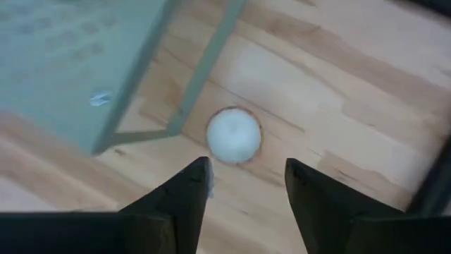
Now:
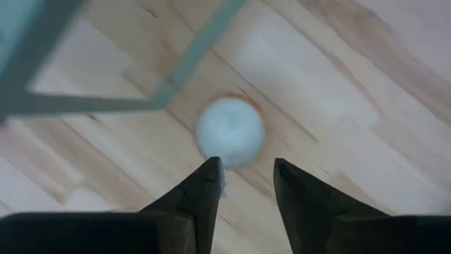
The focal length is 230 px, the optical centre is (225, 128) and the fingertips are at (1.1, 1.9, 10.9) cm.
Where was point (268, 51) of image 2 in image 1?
[251, 71]
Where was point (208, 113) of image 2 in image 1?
[213, 125]
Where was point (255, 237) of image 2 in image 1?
[268, 221]
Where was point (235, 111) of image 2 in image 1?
[234, 119]
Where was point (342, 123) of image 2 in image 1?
[319, 113]
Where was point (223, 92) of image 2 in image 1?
[221, 108]
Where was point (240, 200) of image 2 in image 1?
[249, 191]
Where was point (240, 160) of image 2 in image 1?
[246, 155]
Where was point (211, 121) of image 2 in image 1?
[216, 131]
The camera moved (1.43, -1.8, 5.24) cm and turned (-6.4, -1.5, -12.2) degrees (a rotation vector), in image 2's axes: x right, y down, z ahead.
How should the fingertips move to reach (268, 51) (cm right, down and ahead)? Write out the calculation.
Same point in image 1: (251, 71)
Lens distortion: small
Corrected for the turn = (251, 71) rotated by (6.4, 1.5, 12.2) degrees = (273, 51)
Parallax in x = 273 − 268 = 5 px, too small to triangulate
Estimated depth ≈ 20.5 cm
Right of the camera = (x − centre x) × depth / focal length = (268 − 225) × 20.5 / 230 = 3.8 cm
Down from the camera = (y − centre y) × depth / focal length = (51 − 128) × 20.5 / 230 = -6.9 cm
From the fingertips = (right, down, depth) − fingertips = (3.8, -6.9, 20.5) − (1.1, 1.9, 10.9) = (2.7, -8.8, 9.6) cm
If I closed now, would that point be between the fingertips? no
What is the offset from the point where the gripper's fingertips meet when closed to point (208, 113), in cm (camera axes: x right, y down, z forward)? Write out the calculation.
Same point in image 1: (213, 125)
Lens distortion: small, but there's too little parallax to triangulate reliably
Estimated depth ≈ 18.4 cm
Right of the camera = (x − centre x) × depth / focal length = (208 − 225) × 18.4 / 230 = -1.4 cm
Down from the camera = (y − centre y) × depth / focal length = (113 − 128) × 18.4 / 230 = -1.2 cm
From the fingertips = (right, down, depth) − fingertips = (-1.4, -1.2, 18.4) − (1.1, 1.9, 10.9) = (-2.5, -3.1, 7.5) cm
If I closed now, would that point be between the fingertips? no
